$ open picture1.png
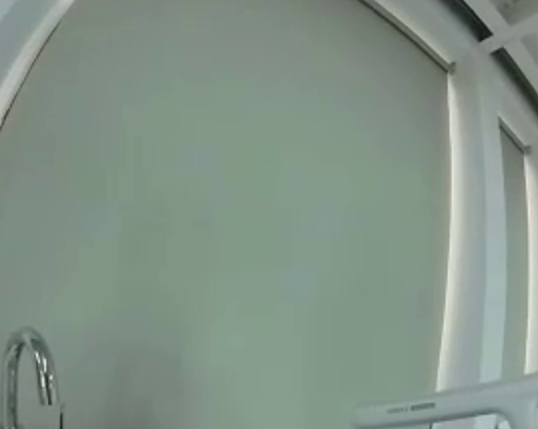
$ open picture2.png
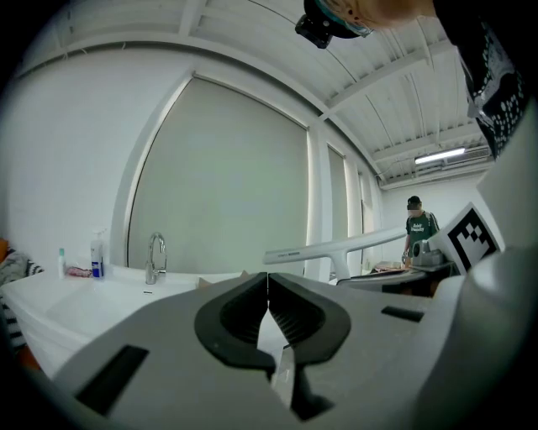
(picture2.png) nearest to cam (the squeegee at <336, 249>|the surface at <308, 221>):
squeegee at <336, 249>
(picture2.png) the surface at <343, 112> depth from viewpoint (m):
1.504
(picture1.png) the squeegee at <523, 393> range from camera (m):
0.124
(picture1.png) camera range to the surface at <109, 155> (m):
0.719
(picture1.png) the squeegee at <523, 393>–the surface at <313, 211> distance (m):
0.801
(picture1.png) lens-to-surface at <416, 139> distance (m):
1.232
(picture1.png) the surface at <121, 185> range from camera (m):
0.714
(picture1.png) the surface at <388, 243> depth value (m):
1.013
